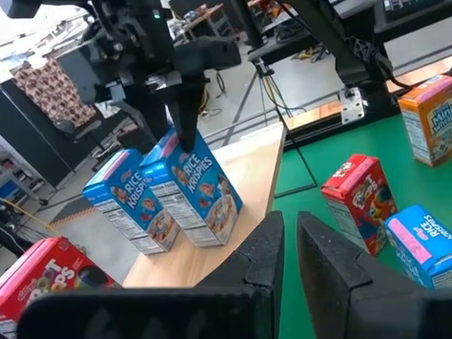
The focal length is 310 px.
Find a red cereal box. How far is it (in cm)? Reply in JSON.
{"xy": [356, 191], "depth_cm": 37.2}
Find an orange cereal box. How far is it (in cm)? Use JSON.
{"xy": [432, 105], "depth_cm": 44.2}
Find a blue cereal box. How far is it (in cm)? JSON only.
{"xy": [118, 192], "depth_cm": 35.6}
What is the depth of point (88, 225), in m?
3.23
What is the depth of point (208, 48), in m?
0.27
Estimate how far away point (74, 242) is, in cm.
305.9
